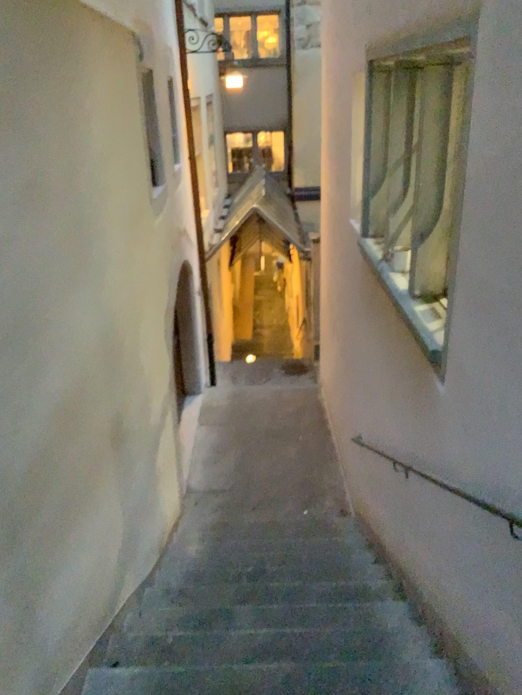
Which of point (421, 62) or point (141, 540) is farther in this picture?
point (141, 540)

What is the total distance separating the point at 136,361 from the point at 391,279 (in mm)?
1689

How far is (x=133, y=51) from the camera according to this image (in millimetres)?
3900

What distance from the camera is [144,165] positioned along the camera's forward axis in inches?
162

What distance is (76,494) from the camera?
93.8 inches

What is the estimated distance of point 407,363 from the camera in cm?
327

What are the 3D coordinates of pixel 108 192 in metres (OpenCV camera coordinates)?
(-0.80, -0.78, 3.06)

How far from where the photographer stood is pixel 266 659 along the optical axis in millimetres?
2557

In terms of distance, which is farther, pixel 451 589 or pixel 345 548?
pixel 345 548

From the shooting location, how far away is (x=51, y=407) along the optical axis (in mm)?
2121

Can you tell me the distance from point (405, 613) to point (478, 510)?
1.12 m

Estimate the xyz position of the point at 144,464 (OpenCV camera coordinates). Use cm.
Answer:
(-75, 81, 378)

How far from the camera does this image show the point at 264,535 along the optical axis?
4.79 metres

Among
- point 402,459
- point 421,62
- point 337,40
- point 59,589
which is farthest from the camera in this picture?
point 337,40

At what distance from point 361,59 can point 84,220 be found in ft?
9.26

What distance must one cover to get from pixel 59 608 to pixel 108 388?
3.53 ft

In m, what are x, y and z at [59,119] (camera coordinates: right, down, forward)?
(-0.80, -0.88, 2.32)

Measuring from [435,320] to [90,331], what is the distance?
1647 millimetres

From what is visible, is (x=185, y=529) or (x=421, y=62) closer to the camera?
(x=421, y=62)

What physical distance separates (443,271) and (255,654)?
205cm

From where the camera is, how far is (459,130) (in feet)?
8.86

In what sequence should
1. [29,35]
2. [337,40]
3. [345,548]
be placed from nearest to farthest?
[29,35] → [345,548] → [337,40]

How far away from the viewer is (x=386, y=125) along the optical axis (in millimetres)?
3840
